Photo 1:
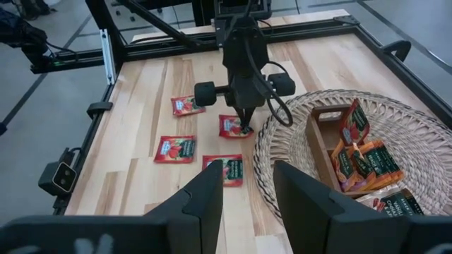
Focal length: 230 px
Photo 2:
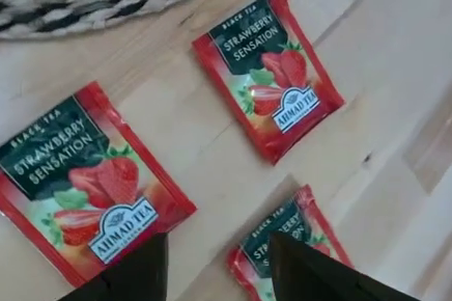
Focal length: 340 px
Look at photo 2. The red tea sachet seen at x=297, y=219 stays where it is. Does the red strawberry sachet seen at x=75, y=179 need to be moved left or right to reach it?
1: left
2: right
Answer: 2
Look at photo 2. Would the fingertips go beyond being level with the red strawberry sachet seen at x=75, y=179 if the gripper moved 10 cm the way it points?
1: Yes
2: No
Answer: 1
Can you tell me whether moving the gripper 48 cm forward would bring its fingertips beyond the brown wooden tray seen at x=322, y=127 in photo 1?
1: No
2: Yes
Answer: 2
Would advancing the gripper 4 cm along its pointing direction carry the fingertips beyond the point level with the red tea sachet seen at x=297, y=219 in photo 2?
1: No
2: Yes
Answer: 1
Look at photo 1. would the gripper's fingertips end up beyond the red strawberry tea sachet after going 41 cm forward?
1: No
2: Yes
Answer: 2
